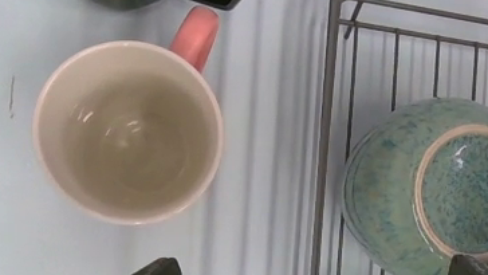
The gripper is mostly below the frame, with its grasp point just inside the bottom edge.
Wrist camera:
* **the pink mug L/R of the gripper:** left
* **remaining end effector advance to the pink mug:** 16 cm
